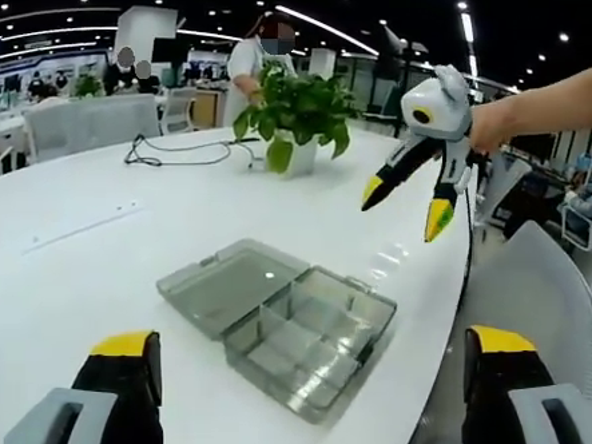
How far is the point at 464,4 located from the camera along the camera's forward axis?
2.549 m

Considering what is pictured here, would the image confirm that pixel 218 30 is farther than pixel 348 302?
Yes

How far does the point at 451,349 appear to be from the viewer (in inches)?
11.70

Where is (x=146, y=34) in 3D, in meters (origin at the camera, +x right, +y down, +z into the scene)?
(-2.884, -3.473, 3.868)

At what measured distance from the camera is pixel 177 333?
275 millimetres

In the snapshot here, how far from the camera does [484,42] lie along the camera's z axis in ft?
10.710

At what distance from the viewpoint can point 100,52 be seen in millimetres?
3826

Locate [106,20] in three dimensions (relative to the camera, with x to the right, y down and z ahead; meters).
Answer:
(-3.966, -4.006, 3.621)

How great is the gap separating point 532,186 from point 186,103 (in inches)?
141.43

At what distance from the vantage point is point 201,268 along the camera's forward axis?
0.344 m

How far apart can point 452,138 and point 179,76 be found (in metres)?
3.994

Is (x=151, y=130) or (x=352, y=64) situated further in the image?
(x=352, y=64)

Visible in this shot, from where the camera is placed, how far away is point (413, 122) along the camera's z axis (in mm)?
304

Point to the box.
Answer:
(283, 320)

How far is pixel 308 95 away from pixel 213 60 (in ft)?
17.379

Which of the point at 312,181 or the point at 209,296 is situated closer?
the point at 209,296

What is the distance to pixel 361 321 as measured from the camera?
1.056ft

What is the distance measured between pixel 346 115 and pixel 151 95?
912 mm
